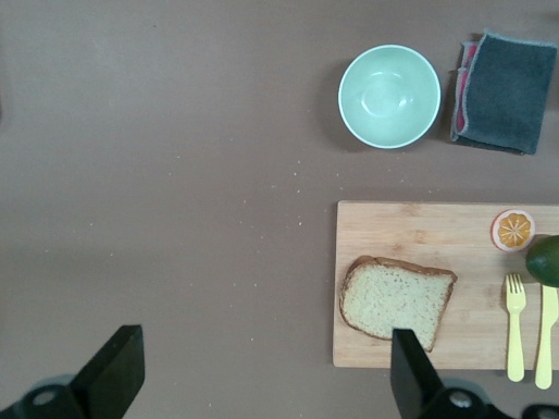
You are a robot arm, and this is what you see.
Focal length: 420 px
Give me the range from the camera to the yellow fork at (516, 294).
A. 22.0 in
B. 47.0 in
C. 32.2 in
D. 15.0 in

A

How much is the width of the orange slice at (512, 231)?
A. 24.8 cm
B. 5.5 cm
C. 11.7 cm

B

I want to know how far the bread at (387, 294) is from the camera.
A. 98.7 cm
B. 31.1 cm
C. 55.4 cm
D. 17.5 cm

C

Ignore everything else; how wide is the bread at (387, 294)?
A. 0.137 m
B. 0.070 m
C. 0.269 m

A

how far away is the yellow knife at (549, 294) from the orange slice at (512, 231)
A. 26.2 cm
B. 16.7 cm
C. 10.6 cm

C

